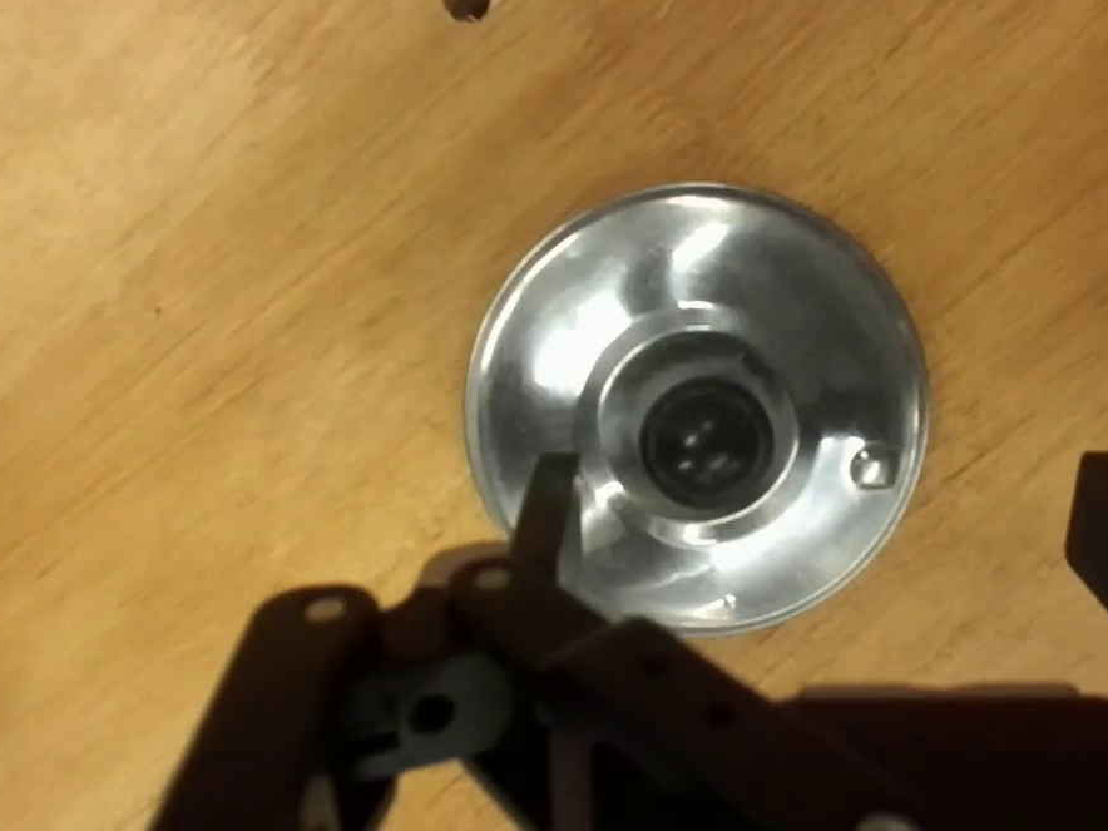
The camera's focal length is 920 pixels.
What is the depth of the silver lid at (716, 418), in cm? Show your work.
Real size ~ 9.4 cm
Edge pixels: (532, 253), (870, 557)
Size in the image = sqrt((870 - 532)**2 + (557 - 253)**2) = 455 px
Distance from the camera = focal length * real size / size in the image = 920 * 9.4 / 455 = 19.0 cm
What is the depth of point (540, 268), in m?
0.185
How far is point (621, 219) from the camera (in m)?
0.182
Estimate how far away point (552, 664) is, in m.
0.092
